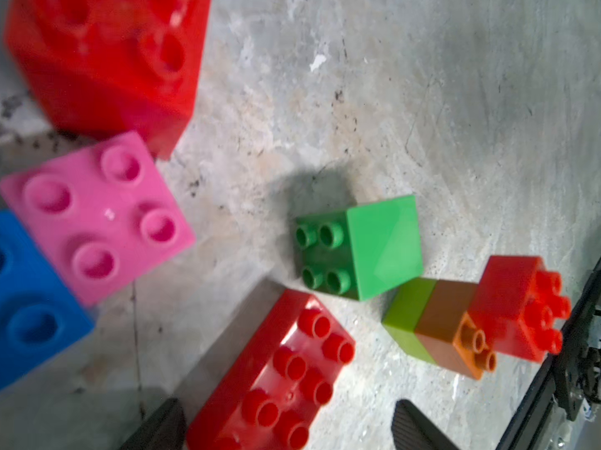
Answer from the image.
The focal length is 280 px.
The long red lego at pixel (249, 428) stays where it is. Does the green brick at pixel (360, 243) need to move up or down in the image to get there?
down
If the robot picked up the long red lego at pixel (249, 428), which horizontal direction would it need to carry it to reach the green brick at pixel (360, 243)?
right
